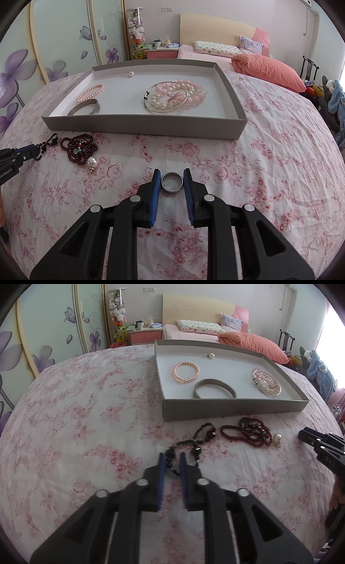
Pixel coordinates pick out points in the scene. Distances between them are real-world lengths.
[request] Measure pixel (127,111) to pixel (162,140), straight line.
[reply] Approximately 8.1 centimeters.
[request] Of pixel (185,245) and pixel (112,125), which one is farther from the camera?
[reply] pixel (112,125)
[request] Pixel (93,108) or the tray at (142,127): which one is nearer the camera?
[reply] Closer: the tray at (142,127)
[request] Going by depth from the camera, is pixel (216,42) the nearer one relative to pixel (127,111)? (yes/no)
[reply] no
